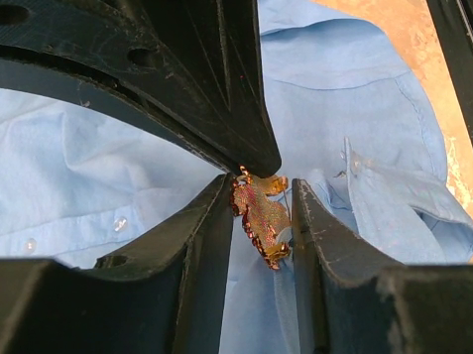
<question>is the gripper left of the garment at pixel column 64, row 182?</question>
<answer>Nope.</answer>
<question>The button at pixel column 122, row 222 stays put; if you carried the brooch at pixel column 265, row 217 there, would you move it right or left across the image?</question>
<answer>Left.</answer>
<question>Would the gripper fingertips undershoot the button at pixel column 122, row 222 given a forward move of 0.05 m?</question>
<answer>Yep.</answer>
